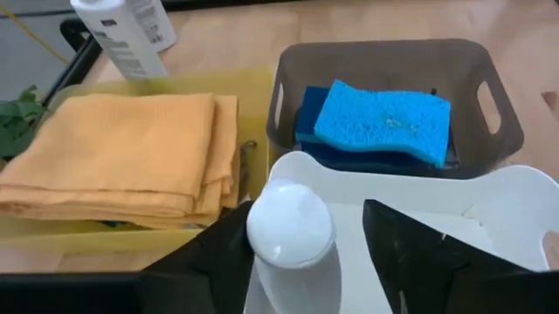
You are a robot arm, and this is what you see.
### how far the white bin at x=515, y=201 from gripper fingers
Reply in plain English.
Close to 7.5 inches.

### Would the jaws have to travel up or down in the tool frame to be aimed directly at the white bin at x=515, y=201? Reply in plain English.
It's down.

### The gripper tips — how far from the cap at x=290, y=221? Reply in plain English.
Distance is 0.9 inches.

